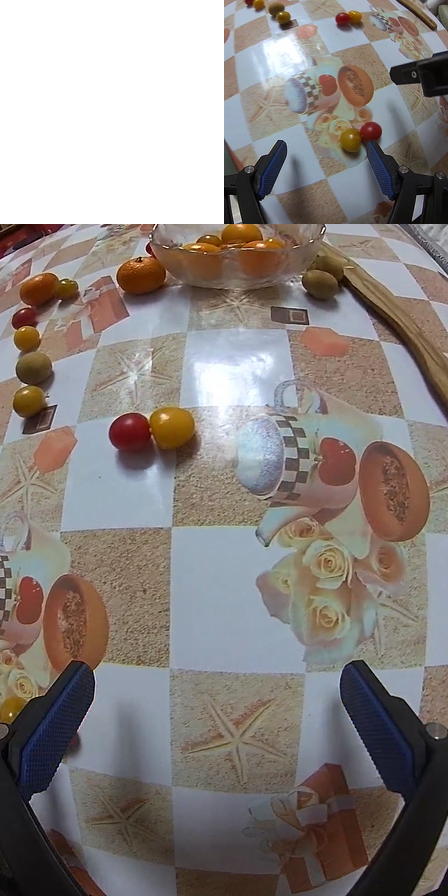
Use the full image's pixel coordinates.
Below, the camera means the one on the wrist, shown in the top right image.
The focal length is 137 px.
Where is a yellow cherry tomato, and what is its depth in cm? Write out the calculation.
Location: (350, 139)
Edges: (339, 141), (361, 139)
Size in pixels = sqrt((361 - 339)^2 + (141 - 139)^2) = 22 px
Actual size ≈ 2.2 cm
Depth = focal length * actual size / size in pixels = 137 * 2.2 / 22 = 13.7 cm
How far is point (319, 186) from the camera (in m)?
0.129
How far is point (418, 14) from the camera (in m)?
0.193
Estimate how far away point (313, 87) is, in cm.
15.4
